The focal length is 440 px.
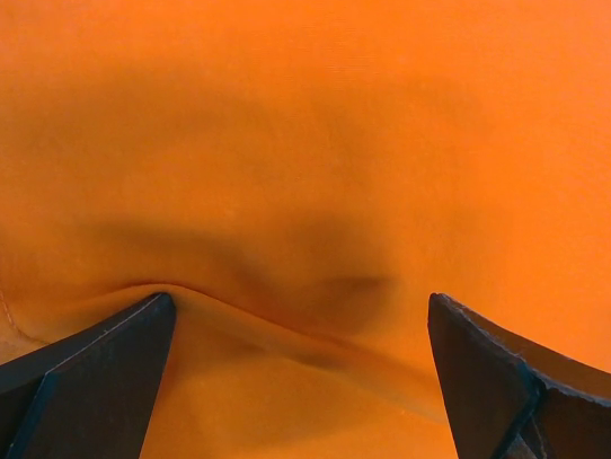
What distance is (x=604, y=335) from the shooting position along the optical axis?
0.201 m

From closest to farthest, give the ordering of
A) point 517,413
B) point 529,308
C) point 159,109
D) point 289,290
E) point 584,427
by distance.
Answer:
1. point 584,427
2. point 517,413
3. point 159,109
4. point 289,290
5. point 529,308

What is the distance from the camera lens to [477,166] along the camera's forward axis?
6.54 inches

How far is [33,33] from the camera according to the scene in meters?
0.124

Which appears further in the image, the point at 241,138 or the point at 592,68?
the point at 592,68

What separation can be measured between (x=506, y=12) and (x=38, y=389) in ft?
0.587

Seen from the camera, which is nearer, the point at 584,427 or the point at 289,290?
the point at 584,427

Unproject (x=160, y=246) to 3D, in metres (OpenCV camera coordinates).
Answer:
(-0.047, 0.005, 0.143)

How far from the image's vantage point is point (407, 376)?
16.9 cm

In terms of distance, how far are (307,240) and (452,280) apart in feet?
0.206

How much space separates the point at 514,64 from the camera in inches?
6.35

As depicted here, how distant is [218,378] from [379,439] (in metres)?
0.071

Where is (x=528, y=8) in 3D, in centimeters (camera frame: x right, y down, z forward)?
(8.2, -8.2, 15.8)

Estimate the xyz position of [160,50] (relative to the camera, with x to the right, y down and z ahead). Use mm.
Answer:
(-43, -53, 132)

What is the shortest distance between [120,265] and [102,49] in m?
0.065

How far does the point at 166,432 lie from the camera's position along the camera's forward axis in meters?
0.153

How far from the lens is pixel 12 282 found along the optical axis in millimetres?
137

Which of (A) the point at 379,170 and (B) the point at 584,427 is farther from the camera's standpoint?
(A) the point at 379,170

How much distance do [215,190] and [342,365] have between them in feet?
0.259

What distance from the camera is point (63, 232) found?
137 millimetres

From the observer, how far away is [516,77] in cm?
16.3

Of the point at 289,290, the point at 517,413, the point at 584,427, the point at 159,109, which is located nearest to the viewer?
the point at 584,427

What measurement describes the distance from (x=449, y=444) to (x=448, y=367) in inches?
3.16
